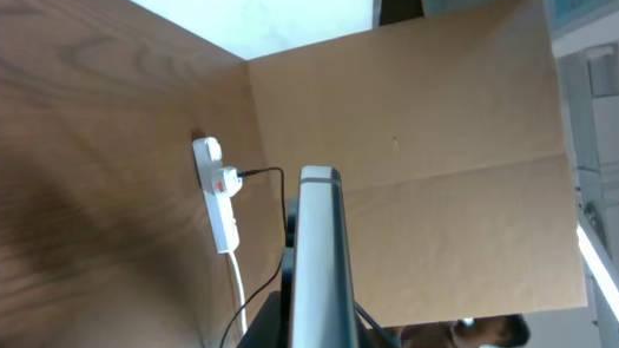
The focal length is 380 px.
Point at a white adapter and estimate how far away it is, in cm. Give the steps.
Position in the image: (218, 178)
Edges: (210, 137), (236, 246)
Size in the image = √((236 − 210)² + (246 − 137)²) = 112 px
True size ≈ 20.4 cm
Distance = focal length × true size / size in the image = 380 × 20.4 / 112 = 69.2 cm
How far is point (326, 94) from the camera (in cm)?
103.3
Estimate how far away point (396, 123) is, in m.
1.007
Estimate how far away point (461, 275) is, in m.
1.022
